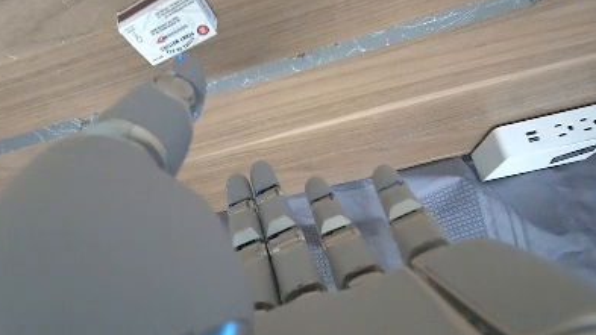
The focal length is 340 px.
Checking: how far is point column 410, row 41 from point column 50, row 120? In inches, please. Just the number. 12.4
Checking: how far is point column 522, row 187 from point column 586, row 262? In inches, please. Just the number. 4.5
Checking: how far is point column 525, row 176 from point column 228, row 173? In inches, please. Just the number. 16.5
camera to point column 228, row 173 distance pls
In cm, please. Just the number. 43.2
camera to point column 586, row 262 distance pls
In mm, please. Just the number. 430
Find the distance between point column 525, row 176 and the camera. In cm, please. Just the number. 51.9
